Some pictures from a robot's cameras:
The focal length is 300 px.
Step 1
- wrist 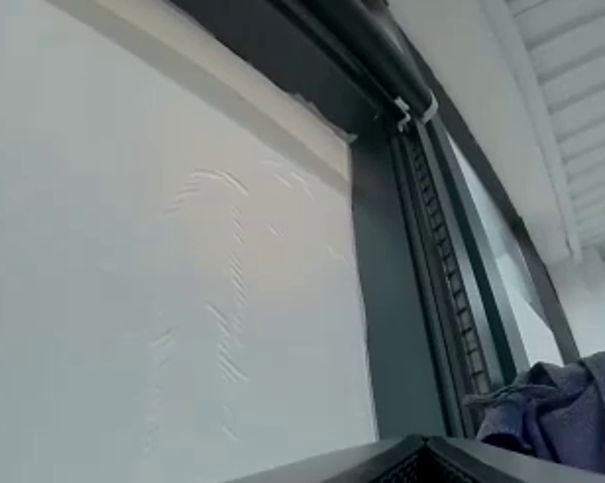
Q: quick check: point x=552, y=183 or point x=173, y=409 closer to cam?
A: Point x=173, y=409 is in front.
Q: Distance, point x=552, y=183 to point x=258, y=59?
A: About 1895 mm, straight-line.
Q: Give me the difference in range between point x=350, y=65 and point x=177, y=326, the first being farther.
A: That's about 129 mm.
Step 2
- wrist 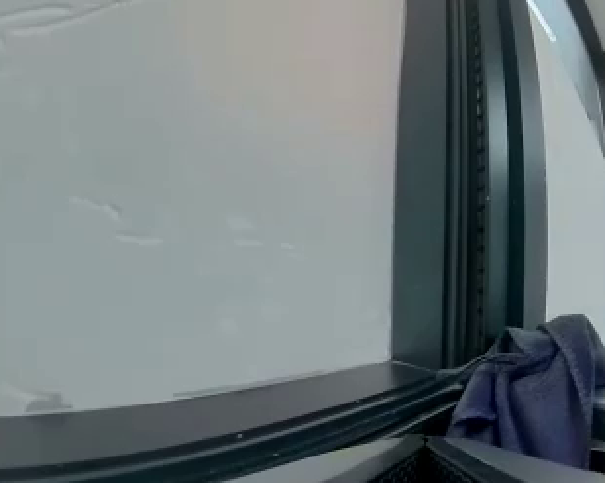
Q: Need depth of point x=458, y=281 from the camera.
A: Somewhere near 183 mm.
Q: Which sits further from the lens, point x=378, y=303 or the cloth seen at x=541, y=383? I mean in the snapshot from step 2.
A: Point x=378, y=303 lies farther out.
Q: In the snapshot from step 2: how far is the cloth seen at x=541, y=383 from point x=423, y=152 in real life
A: Around 190 mm, point to point.
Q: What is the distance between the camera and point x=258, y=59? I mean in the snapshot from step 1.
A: The camera is 294 mm from point x=258, y=59.
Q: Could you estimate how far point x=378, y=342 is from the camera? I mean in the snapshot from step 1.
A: Around 211 mm.
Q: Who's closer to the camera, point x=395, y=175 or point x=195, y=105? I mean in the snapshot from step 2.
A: Point x=195, y=105 is nearer.
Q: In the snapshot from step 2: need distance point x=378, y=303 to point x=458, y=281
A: Looks like 68 mm.
